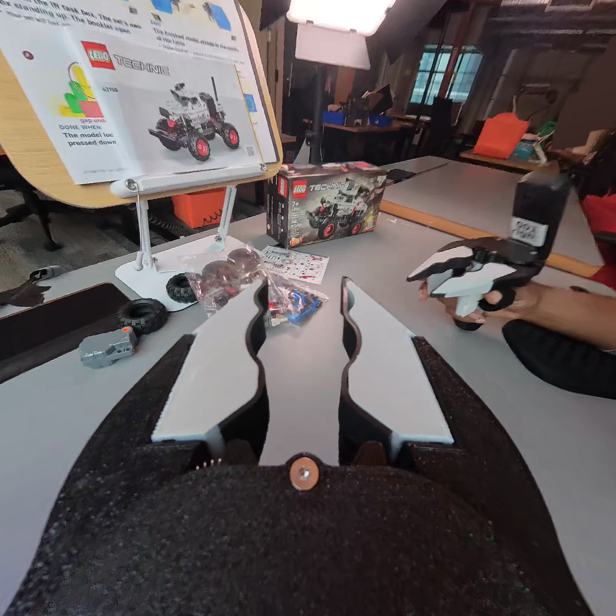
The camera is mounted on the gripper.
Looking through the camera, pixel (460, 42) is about 444.5 cm away.
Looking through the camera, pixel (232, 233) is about 58.1 cm away.
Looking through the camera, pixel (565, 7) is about 400.4 cm away.
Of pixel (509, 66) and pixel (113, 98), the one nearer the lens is pixel (113, 98).
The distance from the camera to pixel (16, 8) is 21.8 cm.
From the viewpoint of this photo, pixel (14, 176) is 109.9 cm away.
